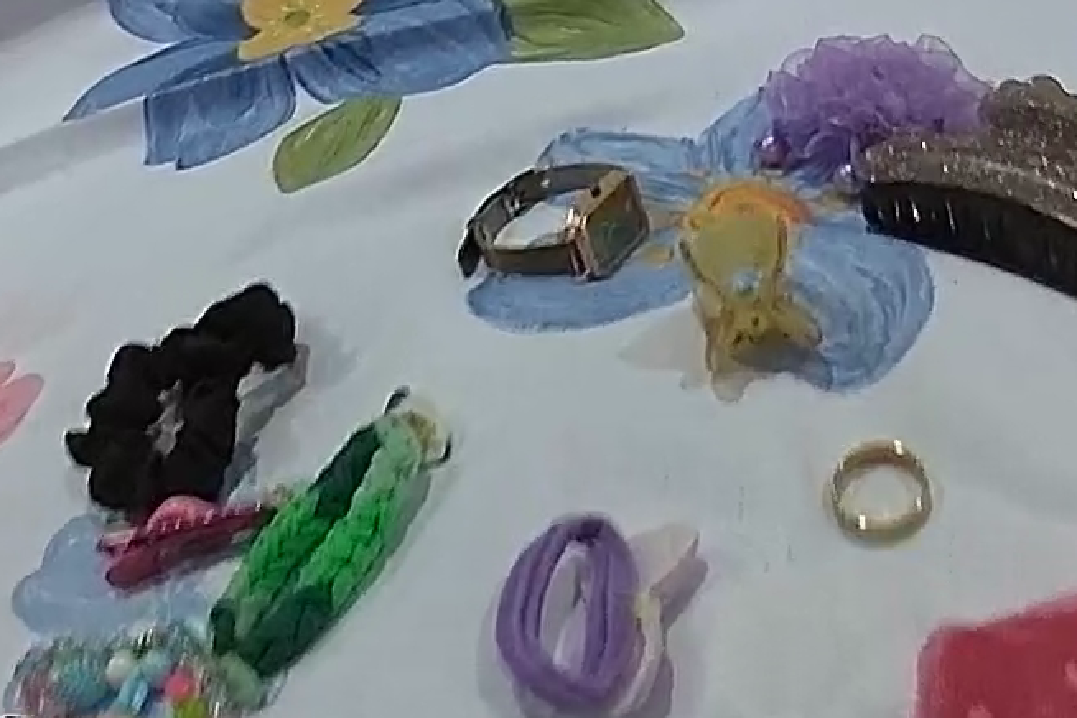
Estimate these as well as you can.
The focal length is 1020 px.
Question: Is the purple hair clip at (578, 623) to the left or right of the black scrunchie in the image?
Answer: Right.

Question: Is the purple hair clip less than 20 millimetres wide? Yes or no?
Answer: No.

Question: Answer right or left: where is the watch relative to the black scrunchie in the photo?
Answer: Right.

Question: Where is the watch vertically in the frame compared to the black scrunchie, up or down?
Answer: Up.

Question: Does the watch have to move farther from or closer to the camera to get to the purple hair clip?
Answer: Closer.

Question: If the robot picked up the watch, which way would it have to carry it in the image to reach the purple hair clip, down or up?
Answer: Down.

